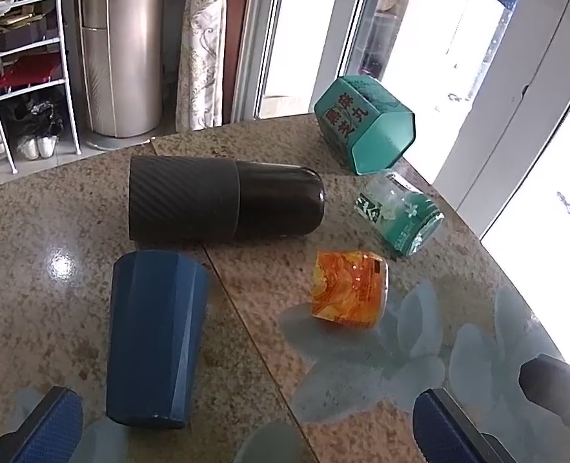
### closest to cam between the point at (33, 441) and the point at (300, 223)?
point at (33, 441)

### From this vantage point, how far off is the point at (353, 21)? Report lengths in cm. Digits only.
97.7

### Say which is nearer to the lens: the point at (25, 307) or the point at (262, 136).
point at (25, 307)

